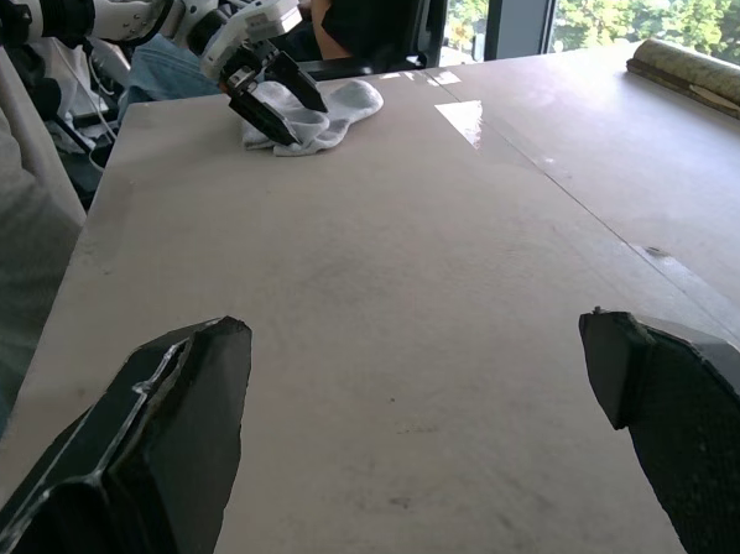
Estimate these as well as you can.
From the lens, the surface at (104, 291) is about 32.9 cm away.
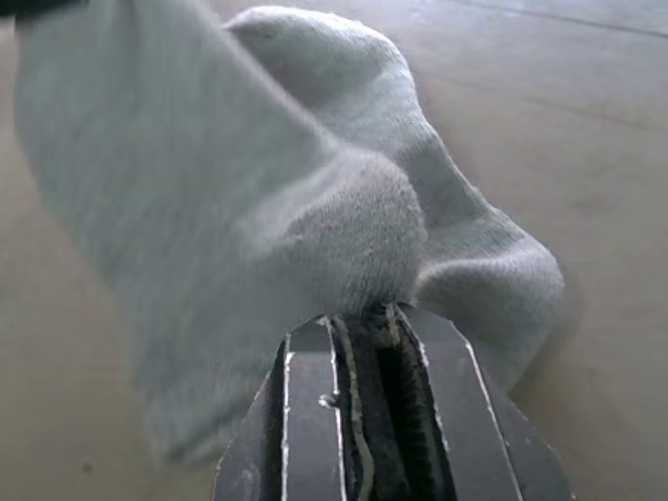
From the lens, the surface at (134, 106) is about 16.7 cm away.
